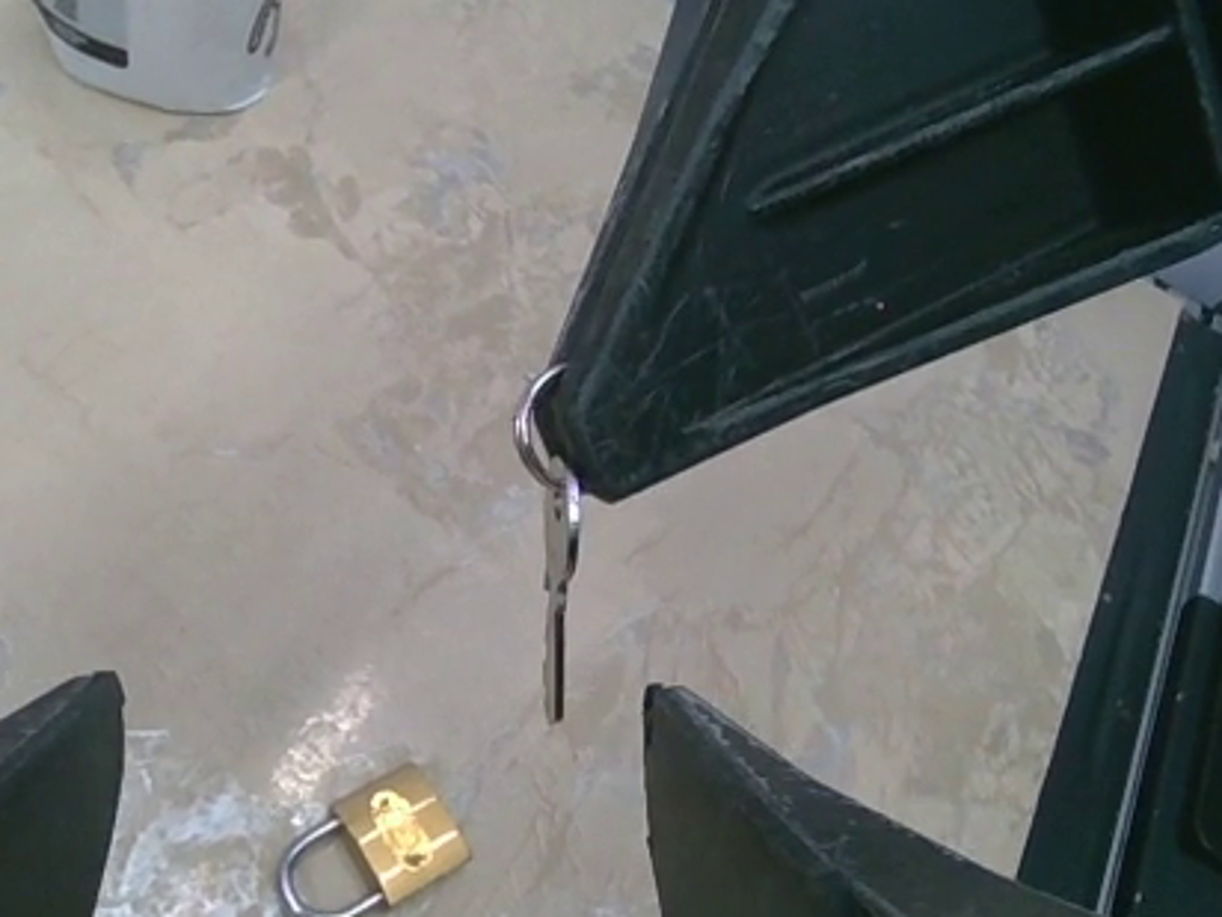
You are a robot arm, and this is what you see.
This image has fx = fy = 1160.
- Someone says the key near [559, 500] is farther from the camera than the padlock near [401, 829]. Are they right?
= no
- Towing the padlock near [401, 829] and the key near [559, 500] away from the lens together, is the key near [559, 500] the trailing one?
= yes
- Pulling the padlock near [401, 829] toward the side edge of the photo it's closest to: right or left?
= left
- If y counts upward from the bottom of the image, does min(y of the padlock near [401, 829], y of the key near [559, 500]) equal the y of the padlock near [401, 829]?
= yes
